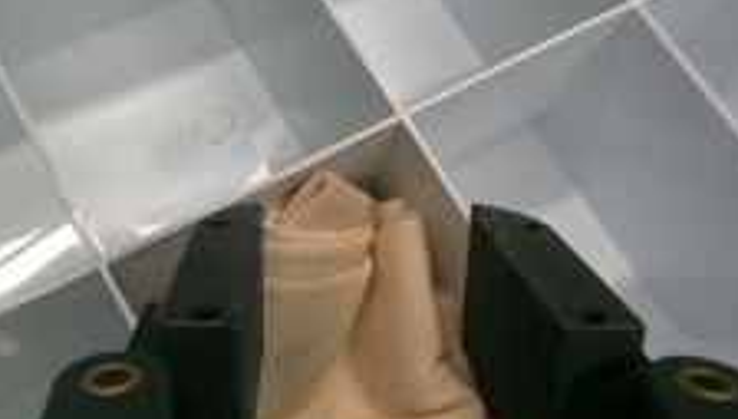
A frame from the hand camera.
From the camera, how far is the folded beige cloth at column 357, row 374?
A. 23.6 cm
B. 39.2 cm
C. 65.1 cm
D. 14.3 cm
Answer: D
From the camera, how far is the light grey divided tray at column 143, row 41?
A. 5.0 cm
B. 19.2 cm
C. 12.3 cm
D. 7.8 cm
Answer: B
From the camera, how far is pixel column 87, row 212?
A. 17.1 cm
B. 9.1 cm
C. 4.9 cm
Answer: A
